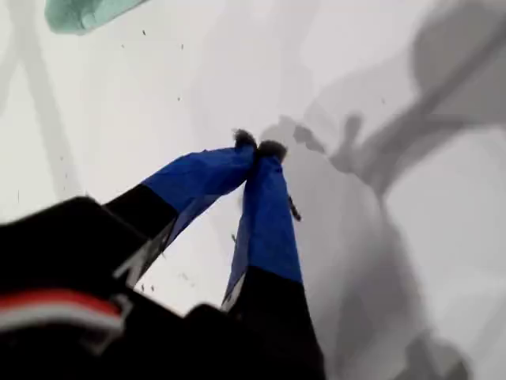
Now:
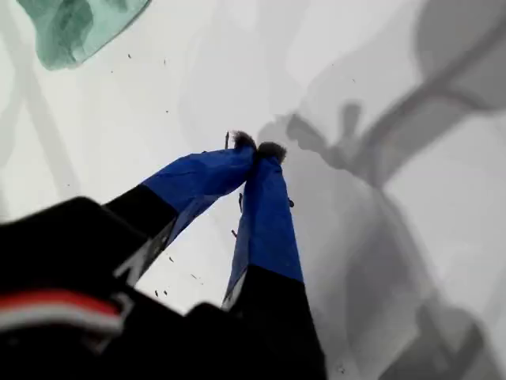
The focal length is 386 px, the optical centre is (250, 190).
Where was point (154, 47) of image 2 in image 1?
[172, 29]
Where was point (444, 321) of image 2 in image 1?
[436, 356]
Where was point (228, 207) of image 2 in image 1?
[227, 207]
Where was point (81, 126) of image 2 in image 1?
[82, 97]
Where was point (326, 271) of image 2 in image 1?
[322, 289]
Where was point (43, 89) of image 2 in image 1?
[45, 50]
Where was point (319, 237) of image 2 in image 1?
[321, 254]
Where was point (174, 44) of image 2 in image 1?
[194, 30]
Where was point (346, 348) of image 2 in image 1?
[332, 367]
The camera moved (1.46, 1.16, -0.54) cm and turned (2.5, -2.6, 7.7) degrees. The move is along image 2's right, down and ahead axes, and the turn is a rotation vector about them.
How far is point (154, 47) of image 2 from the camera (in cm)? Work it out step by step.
Same point in image 1: (172, 29)
Lens distortion: small
Without the rotation = (172, 29) rotated by (-2.5, 2.6, -7.7) degrees = (172, 60)
Parallax in x = 172 - 154 = 18 px
Pixels from centre = 172 - 250 = -78 px
Depth = (focal length × move right - pixels from centre × move ahead) / parallax = (386 × 1.46 - (-78) × (-0.54)) / 18 = (563.56 - 42.12) / 18 = 521.44 / 18 = 29.0 cm
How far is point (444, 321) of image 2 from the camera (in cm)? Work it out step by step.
Same point in image 1: (436, 356)
Lens distortion: small
Without the rotation = (436, 356) rotated by (-2.5, 2.6, -7.7) degrees = (485, 352)
Parallax in x = 485 - 444 = 41 px
Pixels from centre = 485 - 250 = 235 px
Depth = (focal length × move right - pixels from centre × move ahead) / parallax = (386 × 1.46 - 235 × (-0.54)) / 41 = (563.56 - (-126.9)) / 41 = 690.46 / 41 = 16.8 cm
